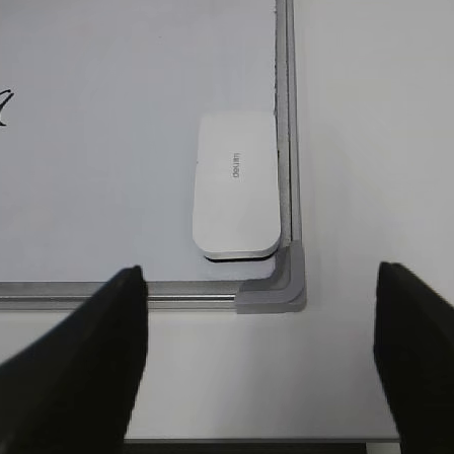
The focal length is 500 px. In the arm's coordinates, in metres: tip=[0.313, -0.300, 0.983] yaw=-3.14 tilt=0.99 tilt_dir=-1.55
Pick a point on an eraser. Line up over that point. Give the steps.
Eraser: at (236, 184)
Going straight down, the gripper lands at: (264, 427)
Gap right in the picture ≈ -0.018 m
Gap up in the picture ≈ 0.163 m
Picture right, in the arm's axes = (cos(yaw), sin(yaw)) = (cos(-3.14), sin(-3.14)) = (-1.000, -0.002)
Picture up, in the arm's axes = (-sin(yaw), cos(yaw)) = (0.002, -1.000)
Move = gap right × picture right + gap up × picture up = -0.018 × (-1.000, -0.002) + 0.163 × (0.002, -1.000) = (0.018, -0.163) m
Target = tip + move = (0.313, -0.300) + (0.018, -0.163) = (0.331, -0.463) m
Distance to move = √(0.018² + (-0.163)²) = 0.164 m
Already lined up (within 0.02 m)? 0.164 ≥ 0.02, so no
